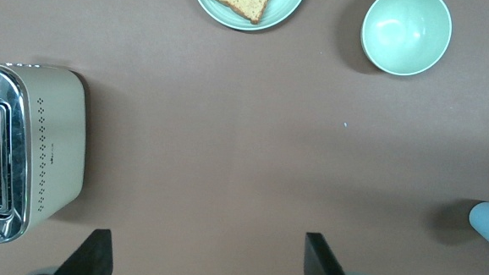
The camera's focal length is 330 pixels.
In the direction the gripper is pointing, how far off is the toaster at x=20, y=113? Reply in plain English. The toaster: 26.7 cm.
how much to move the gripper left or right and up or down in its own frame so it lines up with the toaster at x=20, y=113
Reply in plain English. Go 26.3 cm to the left and 5.5 cm up.
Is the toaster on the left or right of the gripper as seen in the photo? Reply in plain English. Left, no doubt.
